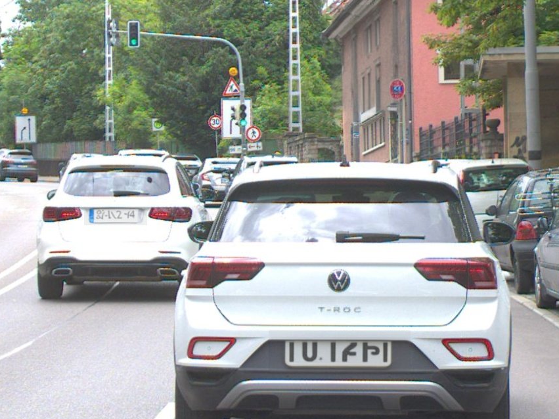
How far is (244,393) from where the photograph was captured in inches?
425

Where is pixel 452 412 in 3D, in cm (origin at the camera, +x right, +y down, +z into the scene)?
(82, 96, 1072)

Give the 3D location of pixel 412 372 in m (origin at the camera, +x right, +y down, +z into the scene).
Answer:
(0.63, 0.77, 10.65)

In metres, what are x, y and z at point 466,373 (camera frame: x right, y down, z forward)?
(0.89, 0.77, 10.68)

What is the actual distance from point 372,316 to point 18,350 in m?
8.45

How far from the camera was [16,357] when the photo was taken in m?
18.0

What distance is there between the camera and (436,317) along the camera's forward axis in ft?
35.3

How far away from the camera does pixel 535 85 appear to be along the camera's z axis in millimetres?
44816

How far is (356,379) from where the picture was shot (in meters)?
10.8

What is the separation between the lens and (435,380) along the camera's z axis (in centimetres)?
1071

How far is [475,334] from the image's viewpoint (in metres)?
10.8

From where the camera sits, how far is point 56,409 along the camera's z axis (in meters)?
14.4

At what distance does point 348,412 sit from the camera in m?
10.7
